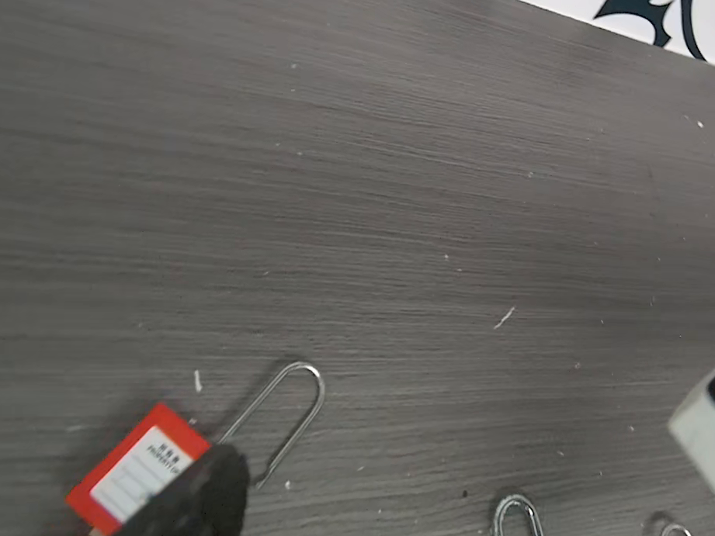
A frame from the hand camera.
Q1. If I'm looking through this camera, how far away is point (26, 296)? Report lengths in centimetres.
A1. 30.7 cm

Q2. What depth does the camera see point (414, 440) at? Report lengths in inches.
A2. 12.5 in

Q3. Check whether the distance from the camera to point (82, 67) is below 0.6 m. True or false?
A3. True

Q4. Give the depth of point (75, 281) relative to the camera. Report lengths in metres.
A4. 0.314 m

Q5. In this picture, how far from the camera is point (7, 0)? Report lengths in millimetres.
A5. 367 mm

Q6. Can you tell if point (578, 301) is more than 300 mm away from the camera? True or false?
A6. True

